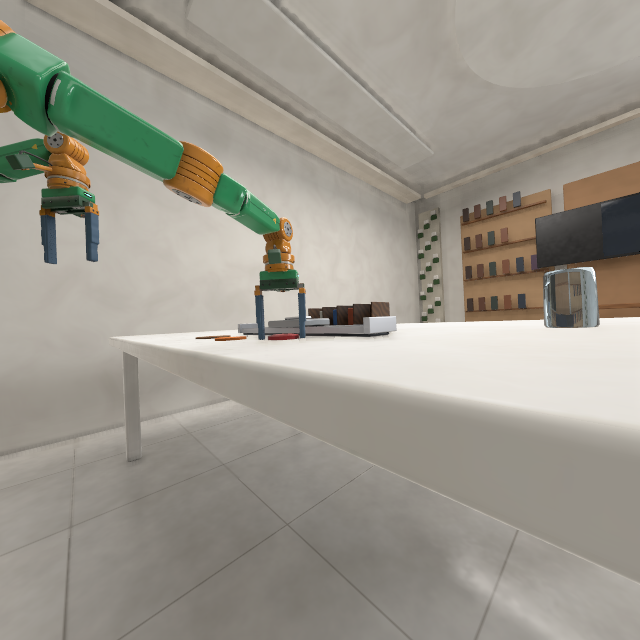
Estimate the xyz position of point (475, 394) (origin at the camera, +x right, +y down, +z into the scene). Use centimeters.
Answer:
(7.0, 3.3, 11.7)

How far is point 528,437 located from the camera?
0.094m

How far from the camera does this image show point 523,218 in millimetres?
4044

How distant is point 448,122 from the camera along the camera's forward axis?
327.3 centimetres

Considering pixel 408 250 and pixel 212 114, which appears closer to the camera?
pixel 212 114

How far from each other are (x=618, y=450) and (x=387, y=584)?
0.978 metres

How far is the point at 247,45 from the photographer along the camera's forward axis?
2190 millimetres

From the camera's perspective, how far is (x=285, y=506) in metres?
1.075

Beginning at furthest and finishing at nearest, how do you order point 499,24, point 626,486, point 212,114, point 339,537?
point 212,114, point 499,24, point 339,537, point 626,486

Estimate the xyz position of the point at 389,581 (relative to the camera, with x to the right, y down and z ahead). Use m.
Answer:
(0.200, 0.752, 0.749)

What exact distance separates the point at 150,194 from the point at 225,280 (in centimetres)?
93.3

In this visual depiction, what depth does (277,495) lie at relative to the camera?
1.146 m

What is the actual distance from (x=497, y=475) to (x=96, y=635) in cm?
110.3

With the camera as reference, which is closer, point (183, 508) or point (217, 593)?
point (217, 593)

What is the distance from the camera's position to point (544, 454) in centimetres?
9.1

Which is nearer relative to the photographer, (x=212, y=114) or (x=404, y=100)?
(x=212, y=114)

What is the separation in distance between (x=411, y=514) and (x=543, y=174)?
5138 millimetres

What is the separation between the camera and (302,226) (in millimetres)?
3365

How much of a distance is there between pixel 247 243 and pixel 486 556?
2872 mm

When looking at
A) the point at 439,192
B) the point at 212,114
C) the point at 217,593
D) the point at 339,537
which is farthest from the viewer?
the point at 439,192

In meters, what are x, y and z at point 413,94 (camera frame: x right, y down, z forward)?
(1.018, -2.456, 2.838)

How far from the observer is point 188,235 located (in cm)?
242.8

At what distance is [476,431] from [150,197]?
2831mm
